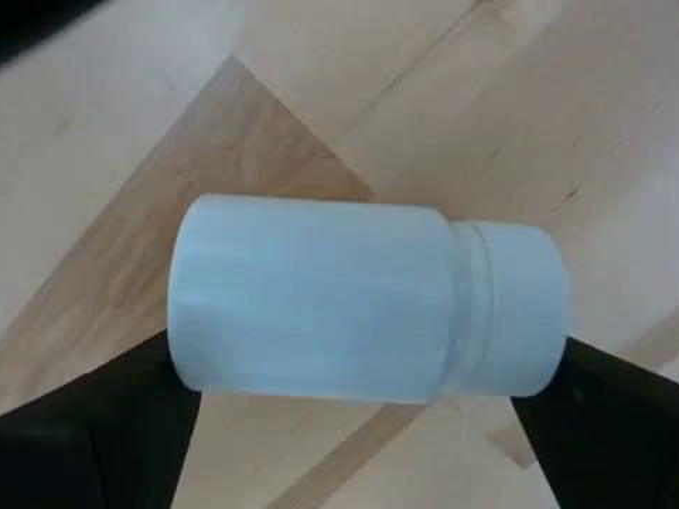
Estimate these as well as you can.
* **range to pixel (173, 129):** 108 millimetres
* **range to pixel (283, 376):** 84 millimetres
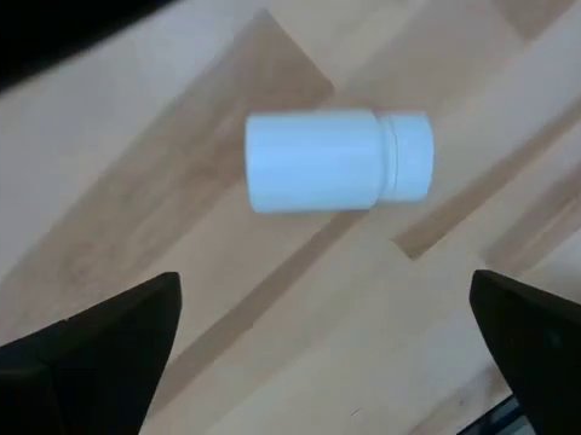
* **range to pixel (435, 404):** 217 millimetres
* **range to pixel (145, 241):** 195 millimetres
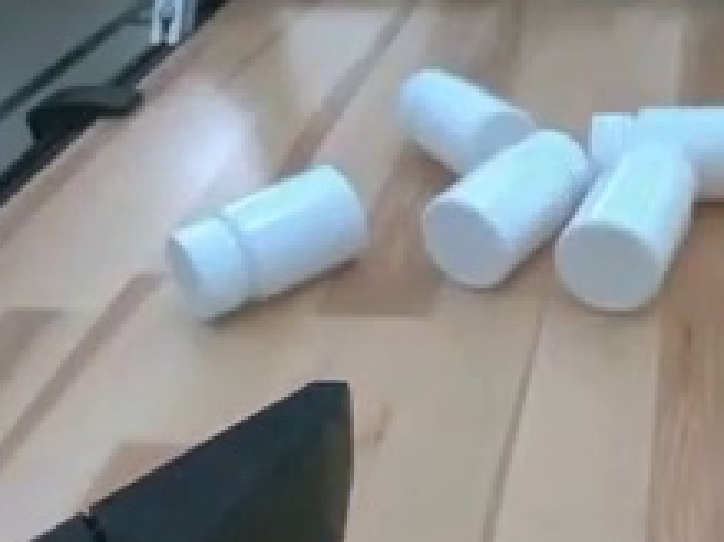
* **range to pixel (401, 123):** 557 millimetres
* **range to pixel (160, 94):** 638 millimetres
